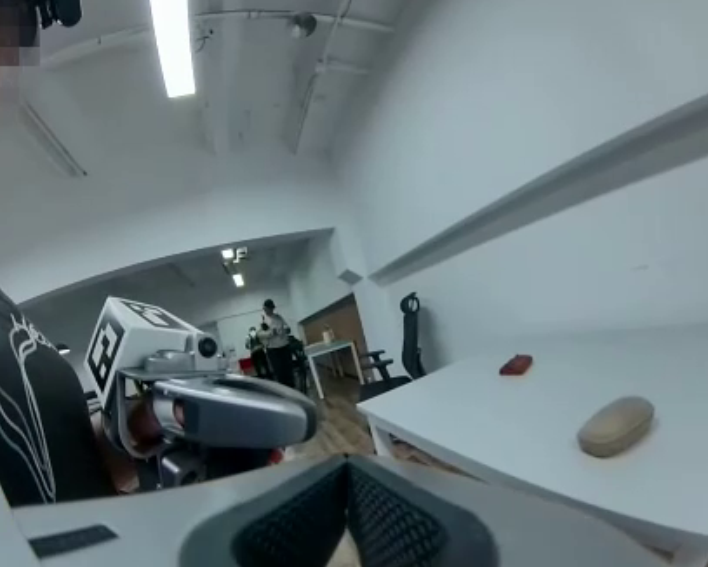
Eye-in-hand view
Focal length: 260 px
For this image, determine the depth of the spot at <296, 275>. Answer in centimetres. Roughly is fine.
About 522 centimetres.
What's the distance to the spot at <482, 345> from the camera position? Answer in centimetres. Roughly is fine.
161 centimetres or so.
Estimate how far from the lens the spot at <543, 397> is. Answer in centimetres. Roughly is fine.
The camera is 55 centimetres from the spot at <543, 397>.
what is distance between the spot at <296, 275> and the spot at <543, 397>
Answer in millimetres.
That's roughly 4968 millimetres.
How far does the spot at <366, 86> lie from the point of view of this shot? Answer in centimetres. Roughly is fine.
Roughly 196 centimetres from the viewpoint.
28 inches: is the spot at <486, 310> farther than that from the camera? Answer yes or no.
yes
